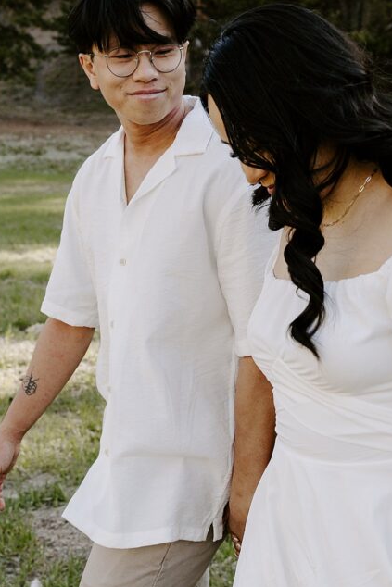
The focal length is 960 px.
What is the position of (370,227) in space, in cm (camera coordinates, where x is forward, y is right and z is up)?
(160, 29, 11)

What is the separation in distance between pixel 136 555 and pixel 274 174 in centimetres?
93

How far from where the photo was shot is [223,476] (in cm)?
219

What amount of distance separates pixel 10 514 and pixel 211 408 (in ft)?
7.75

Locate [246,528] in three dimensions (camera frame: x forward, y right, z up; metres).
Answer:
(1.83, 0.10, -0.44)

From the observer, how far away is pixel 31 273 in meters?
9.97

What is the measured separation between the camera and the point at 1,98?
132ft

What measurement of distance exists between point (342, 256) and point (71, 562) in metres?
2.59

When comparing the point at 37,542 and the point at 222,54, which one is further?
the point at 37,542

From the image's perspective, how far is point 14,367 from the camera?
6.55 metres

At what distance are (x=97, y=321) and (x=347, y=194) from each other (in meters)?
1.10

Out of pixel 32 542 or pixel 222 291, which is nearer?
pixel 222 291

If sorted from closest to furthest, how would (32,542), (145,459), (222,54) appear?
(222,54) < (145,459) < (32,542)

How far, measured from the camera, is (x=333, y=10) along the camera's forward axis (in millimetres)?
30307

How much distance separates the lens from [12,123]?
3404 cm

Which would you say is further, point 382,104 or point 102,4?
point 102,4

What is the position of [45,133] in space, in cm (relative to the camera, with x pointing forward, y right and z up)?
(3167, -498, 530)

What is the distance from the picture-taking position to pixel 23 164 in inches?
973

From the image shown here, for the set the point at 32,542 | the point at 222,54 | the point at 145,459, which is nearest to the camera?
the point at 222,54

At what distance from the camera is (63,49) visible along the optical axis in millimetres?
41288

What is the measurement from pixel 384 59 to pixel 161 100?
0.54m

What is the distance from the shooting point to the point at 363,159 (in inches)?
64.9

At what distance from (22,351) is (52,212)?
8.36m
